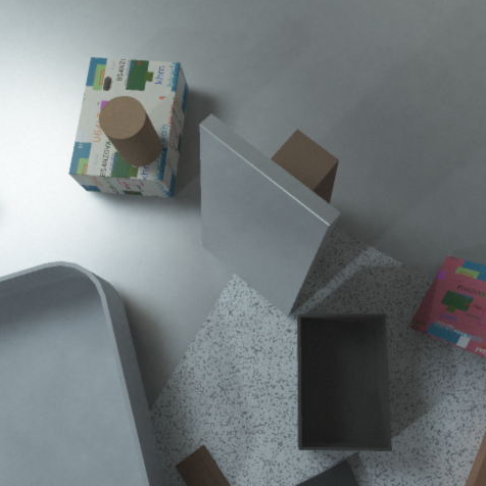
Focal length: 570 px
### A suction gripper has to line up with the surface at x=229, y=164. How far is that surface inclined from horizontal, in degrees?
approximately 78 degrees

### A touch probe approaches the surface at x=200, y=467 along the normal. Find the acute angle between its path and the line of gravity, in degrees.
approximately 0 degrees

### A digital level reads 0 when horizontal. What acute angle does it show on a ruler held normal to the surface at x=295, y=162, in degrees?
approximately 90 degrees

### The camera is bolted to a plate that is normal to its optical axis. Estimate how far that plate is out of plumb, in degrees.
approximately 75 degrees

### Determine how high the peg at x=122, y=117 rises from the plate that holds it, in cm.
approximately 6 cm

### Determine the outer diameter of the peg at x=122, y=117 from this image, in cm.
approximately 4 cm

